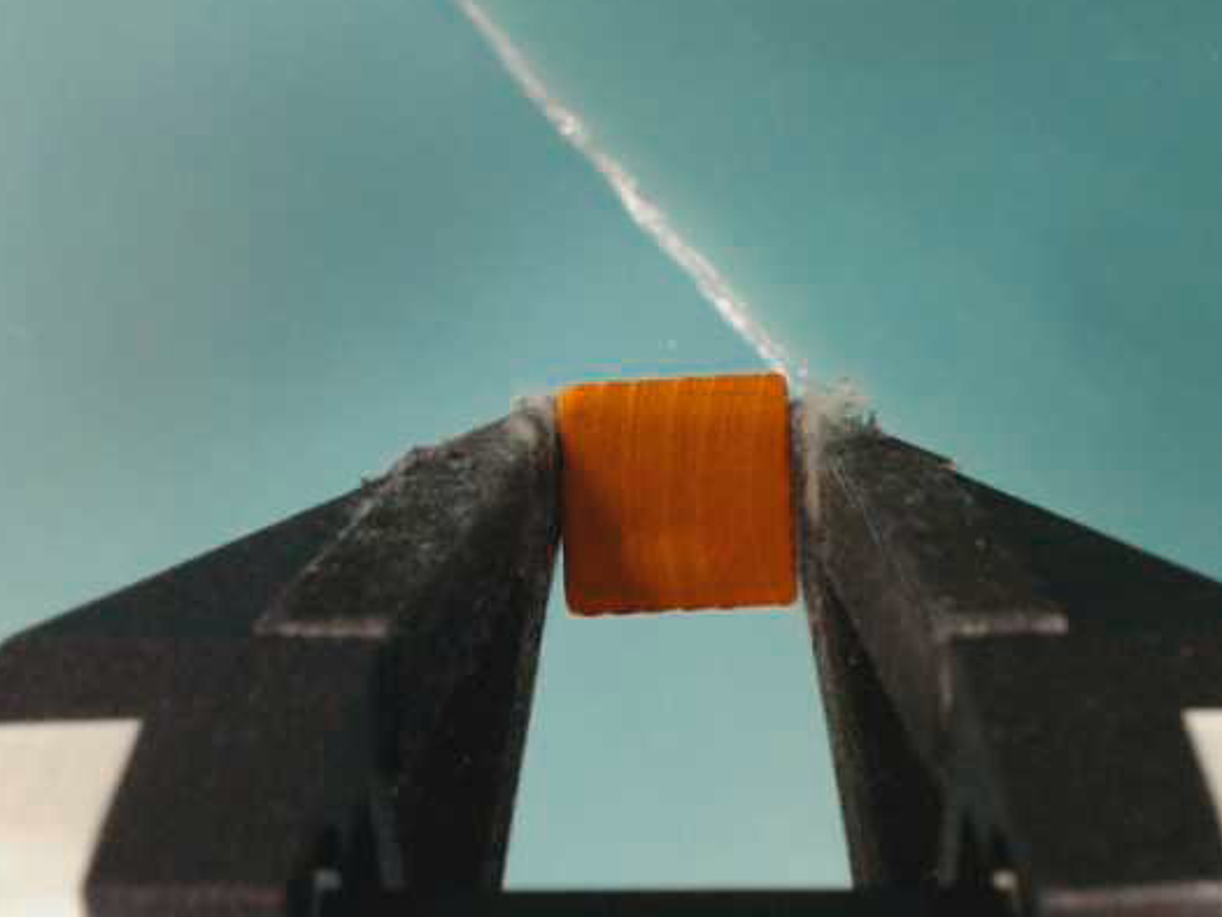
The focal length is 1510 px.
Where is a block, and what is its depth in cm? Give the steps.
Pixel: (676, 489)
Endpoints: (670, 377), (684, 610)
Apparent span = √((684 − 670)² + (610 − 377)²) = 233 px
Actual span ≈ 2.1 cm
Depth = focal length × actual span / apparent span = 1510 × 2.1 / 233 = 13.6 cm
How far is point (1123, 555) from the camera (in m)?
0.107
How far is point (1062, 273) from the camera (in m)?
0.317
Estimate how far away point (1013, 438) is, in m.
0.318
